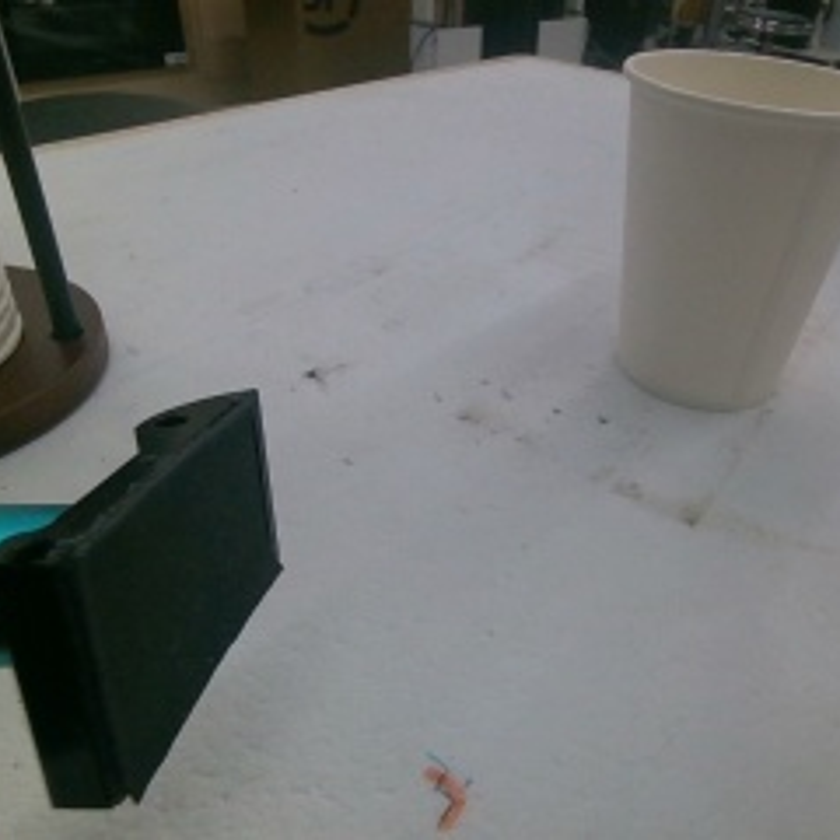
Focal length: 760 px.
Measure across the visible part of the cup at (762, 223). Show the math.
Actual span ≈ 10.6 cm
Edges: (758, 405), (767, 59)
Apparent span = √((767 - 758)² + (405 - 59)²) = 346 px
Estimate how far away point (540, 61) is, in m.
0.661
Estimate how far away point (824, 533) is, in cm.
19.5
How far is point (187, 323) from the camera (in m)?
0.249
